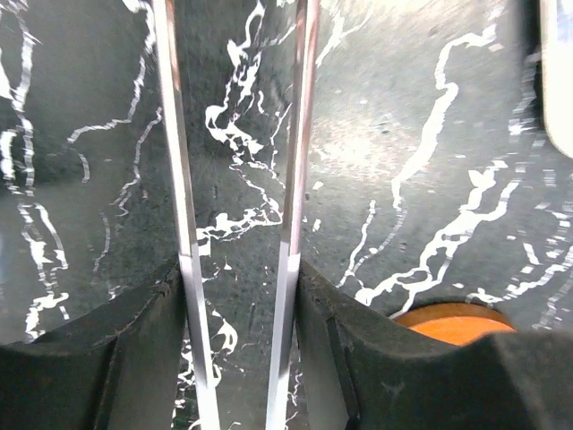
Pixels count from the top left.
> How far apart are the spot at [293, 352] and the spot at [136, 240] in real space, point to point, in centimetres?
About 12.9 centimetres.
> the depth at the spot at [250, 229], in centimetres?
About 21.0 centimetres.
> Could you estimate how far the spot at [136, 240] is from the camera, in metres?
About 0.209 metres.
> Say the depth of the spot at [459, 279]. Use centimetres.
About 23.9 centimetres.
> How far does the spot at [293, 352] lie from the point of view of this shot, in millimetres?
About 262 millimetres.
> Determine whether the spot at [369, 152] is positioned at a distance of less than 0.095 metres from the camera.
No.
